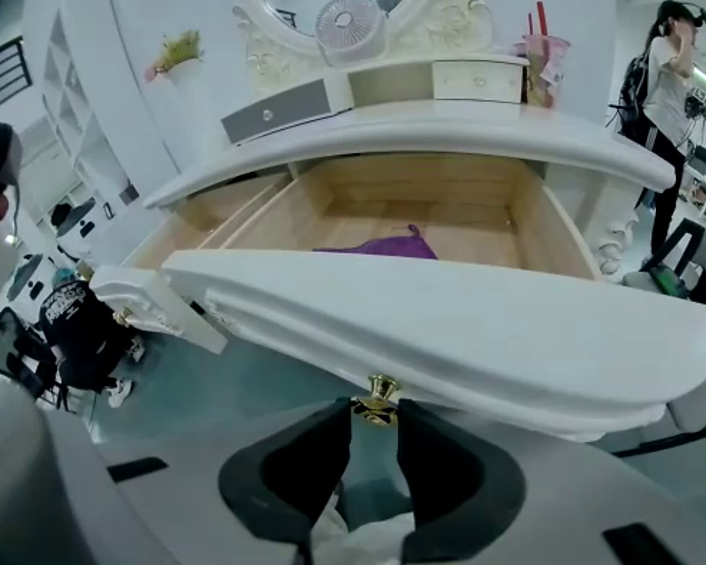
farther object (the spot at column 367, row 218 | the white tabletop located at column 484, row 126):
the spot at column 367, row 218
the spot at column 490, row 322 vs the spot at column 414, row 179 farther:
the spot at column 414, row 179
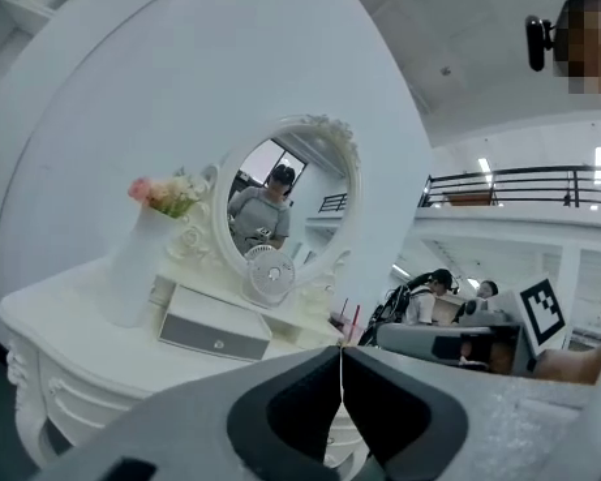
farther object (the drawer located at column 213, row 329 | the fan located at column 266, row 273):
the fan
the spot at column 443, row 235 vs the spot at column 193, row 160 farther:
the spot at column 443, row 235
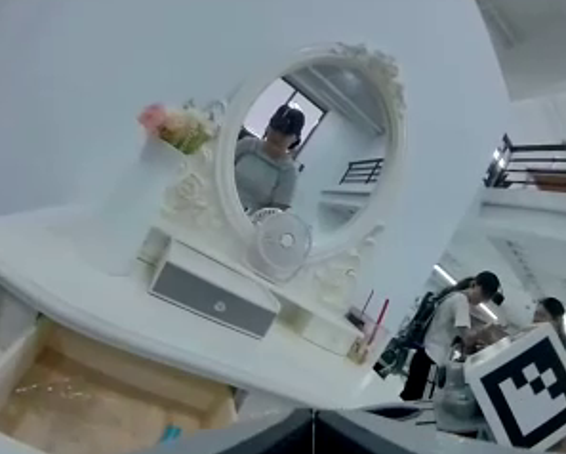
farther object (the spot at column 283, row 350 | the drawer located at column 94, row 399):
the spot at column 283, row 350
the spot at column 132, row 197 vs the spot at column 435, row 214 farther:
the spot at column 435, row 214
